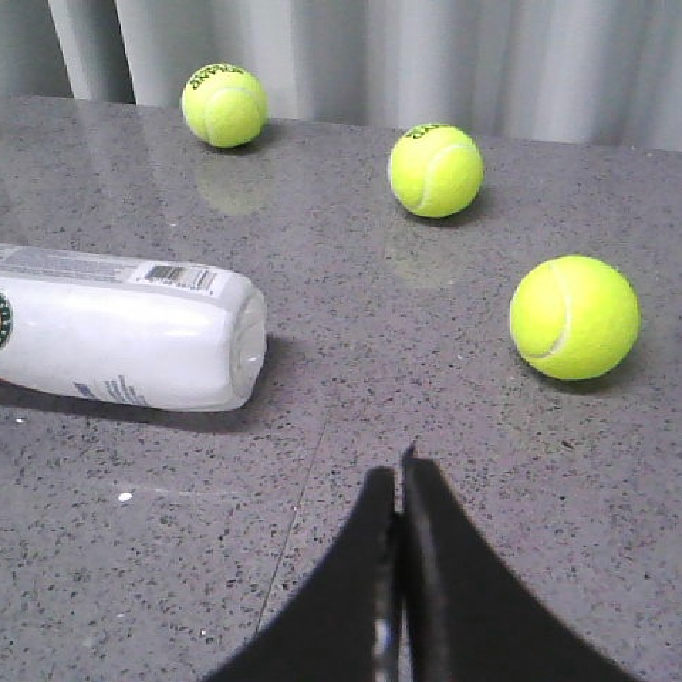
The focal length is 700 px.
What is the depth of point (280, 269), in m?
0.467
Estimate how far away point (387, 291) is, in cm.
45.0
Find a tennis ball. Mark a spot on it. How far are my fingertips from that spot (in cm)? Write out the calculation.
Where the fingertips would meet: at (408, 516), depth: about 11.7 cm
Tennis ball: at (573, 311), depth: about 35.2 cm
Forward = object depth - fingertip depth = 35.2 - 11.7 = 23.5 cm
Right of the fingertips: about 8.9 cm
Down from the fingertips: about -3.8 cm
Distance = sqrt(forward^2 + right^2 + down^2) = sqrt(23.5^2 + 8.9^2 + (-3.8)^2) = 25.4 cm
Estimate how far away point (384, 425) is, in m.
0.359
